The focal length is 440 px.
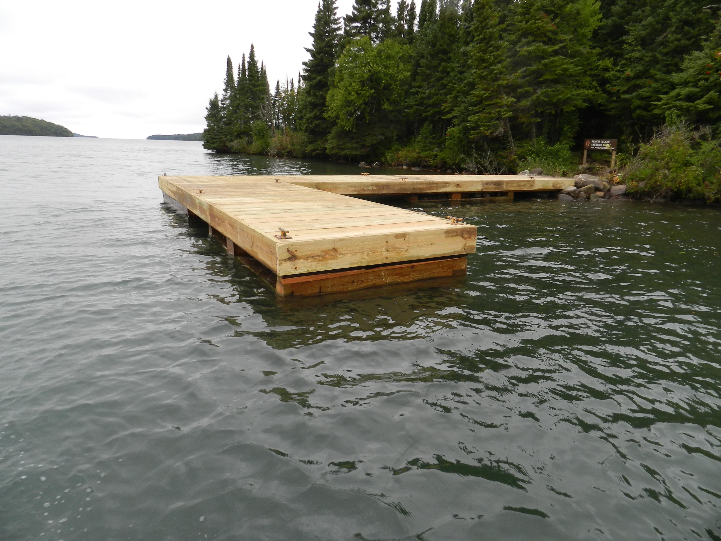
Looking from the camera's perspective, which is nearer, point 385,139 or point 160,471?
point 160,471

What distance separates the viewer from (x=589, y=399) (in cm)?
351

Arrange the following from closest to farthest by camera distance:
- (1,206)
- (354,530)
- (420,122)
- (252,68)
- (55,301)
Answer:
(354,530), (55,301), (1,206), (420,122), (252,68)

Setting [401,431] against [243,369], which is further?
[243,369]

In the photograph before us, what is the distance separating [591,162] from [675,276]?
1911 cm

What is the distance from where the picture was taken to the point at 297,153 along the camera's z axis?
52438mm

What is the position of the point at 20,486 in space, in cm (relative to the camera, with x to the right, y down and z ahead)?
(-194, 123, 249)

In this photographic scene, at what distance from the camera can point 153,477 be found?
258 centimetres

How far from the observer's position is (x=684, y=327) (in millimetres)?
4898

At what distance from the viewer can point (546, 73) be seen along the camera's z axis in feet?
75.2

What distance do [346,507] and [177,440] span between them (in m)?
1.26

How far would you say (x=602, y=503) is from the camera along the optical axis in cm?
249

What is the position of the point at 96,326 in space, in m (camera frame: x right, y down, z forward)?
(-2.76, 0.59, 4.57)

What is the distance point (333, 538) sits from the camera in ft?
7.25

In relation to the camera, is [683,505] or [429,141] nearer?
[683,505]

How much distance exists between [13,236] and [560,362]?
9.34m

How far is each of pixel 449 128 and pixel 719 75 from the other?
17.0 meters

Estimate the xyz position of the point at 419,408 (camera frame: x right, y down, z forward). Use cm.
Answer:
(45, 105, 333)

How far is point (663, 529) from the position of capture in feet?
7.63

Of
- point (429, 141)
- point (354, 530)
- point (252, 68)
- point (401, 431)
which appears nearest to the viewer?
point (354, 530)

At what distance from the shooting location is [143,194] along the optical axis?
596 inches

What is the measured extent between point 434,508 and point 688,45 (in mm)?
25902

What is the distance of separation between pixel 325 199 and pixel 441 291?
12.4ft
